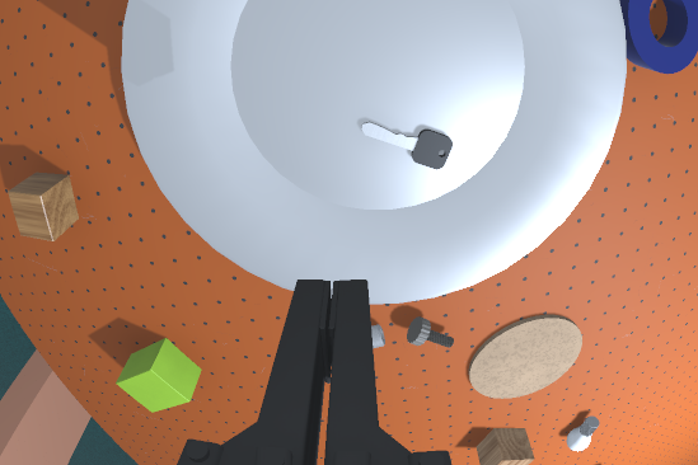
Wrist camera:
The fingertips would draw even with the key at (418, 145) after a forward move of 10.0 centimeters.
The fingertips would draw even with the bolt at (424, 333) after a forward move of 9.2 centimeters.
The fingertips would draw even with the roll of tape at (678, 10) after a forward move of 9.8 centimeters.
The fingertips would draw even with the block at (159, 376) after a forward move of 7.2 centimeters.
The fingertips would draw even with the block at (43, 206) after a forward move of 7.3 centimeters.
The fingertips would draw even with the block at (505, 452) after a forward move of 8.1 centimeters.
